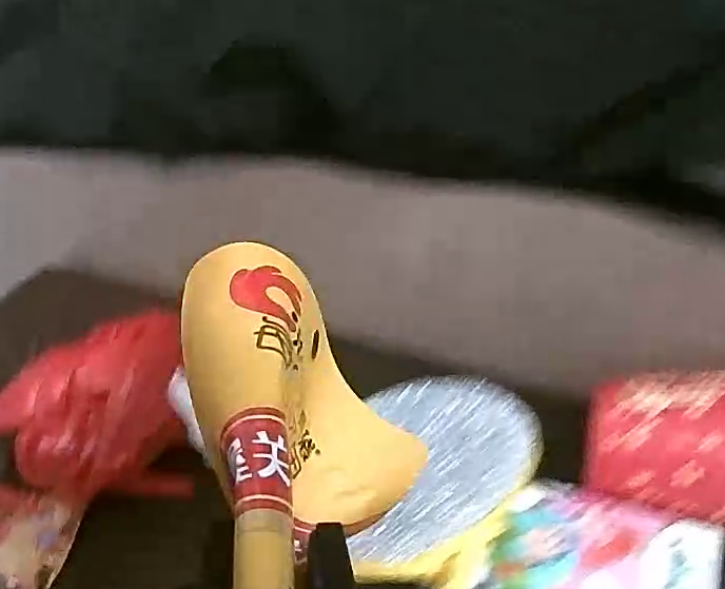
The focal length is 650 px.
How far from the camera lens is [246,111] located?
0.304 meters

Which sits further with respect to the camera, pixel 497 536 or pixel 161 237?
pixel 161 237

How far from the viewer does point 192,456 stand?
0.302m

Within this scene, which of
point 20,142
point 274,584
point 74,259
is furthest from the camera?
point 74,259

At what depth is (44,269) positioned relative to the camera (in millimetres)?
493

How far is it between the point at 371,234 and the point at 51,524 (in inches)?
8.37

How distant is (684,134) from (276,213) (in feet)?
0.720

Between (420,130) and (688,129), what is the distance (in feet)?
0.365

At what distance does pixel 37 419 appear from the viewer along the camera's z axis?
26.3 cm

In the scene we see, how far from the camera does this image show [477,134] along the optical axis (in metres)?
0.260

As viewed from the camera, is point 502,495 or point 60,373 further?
point 60,373

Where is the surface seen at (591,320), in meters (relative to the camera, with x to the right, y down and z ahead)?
(0.108, 0.010, 0.291)

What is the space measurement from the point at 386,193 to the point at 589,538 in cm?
18.3

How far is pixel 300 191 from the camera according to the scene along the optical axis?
341 mm

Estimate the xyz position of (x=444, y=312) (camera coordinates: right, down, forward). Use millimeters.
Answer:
(42, 9, 336)

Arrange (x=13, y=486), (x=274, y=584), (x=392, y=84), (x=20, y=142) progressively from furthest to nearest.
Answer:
1. (x=20, y=142)
2. (x=13, y=486)
3. (x=392, y=84)
4. (x=274, y=584)

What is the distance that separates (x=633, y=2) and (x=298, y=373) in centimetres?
17.6

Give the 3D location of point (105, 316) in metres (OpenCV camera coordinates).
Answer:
(-0.175, 0.013, 0.421)

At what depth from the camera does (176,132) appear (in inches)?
13.09

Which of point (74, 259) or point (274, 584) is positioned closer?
point (274, 584)

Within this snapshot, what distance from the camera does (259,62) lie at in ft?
0.914

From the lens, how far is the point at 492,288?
0.312 metres

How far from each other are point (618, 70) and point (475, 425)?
0.495ft
